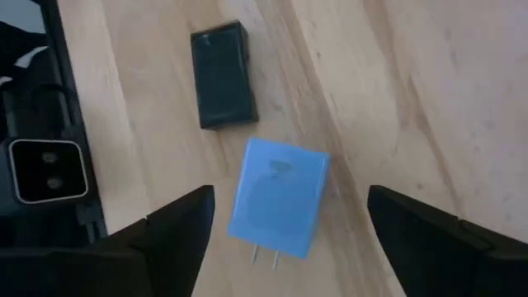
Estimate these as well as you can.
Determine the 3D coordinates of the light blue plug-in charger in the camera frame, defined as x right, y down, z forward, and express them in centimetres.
(0.7, 2.6, 13.3)

